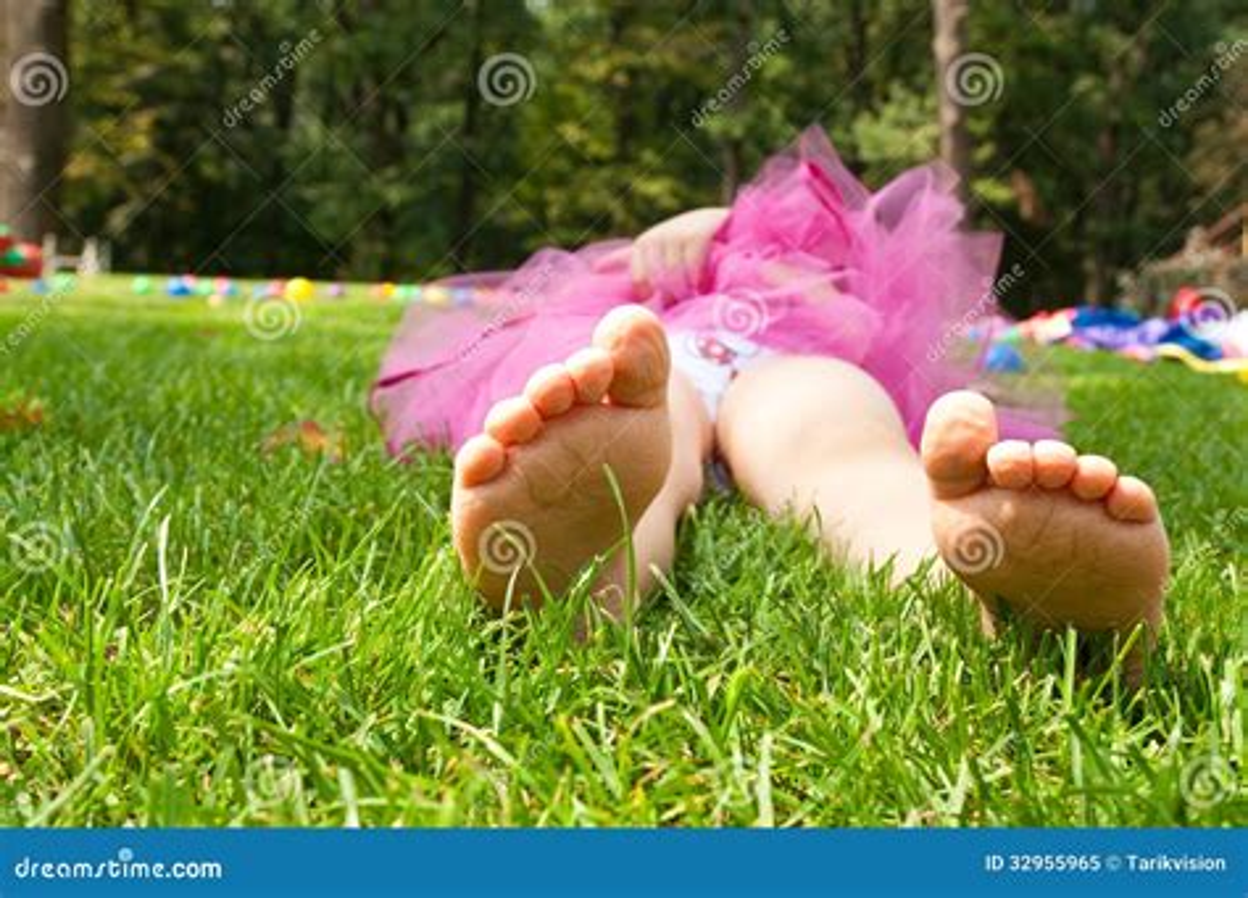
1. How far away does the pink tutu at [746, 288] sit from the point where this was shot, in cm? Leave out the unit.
154
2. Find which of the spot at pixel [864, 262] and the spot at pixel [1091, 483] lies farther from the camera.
spot at pixel [864, 262]
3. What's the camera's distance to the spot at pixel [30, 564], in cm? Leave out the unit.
111
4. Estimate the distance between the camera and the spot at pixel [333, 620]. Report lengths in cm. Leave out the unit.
103
